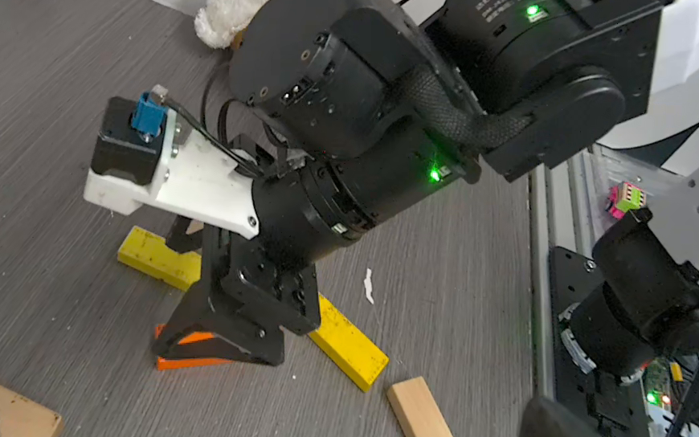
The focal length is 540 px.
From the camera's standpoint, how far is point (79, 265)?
17.13 inches

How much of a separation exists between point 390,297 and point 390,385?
87mm

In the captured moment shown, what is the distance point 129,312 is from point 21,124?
237 mm

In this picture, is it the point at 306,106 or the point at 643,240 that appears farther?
the point at 643,240

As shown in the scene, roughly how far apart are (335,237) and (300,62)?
0.108 meters

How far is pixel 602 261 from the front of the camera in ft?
1.612

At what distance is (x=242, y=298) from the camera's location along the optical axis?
0.281 meters

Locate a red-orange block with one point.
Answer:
[186, 363]

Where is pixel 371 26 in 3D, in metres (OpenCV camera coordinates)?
(0.008, -0.069, 0.204)

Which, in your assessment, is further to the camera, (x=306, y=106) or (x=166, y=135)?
(x=166, y=135)

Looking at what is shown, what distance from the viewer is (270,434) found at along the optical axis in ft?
1.368

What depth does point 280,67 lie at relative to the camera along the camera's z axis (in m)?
0.205

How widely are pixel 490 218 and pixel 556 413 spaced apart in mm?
555

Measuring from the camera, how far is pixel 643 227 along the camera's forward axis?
465mm

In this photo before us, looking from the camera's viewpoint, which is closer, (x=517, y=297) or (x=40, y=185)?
(x=40, y=185)

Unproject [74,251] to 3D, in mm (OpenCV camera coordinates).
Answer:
(-238, 28, 440)

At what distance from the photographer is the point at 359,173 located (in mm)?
261

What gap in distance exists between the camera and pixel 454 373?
0.505 meters
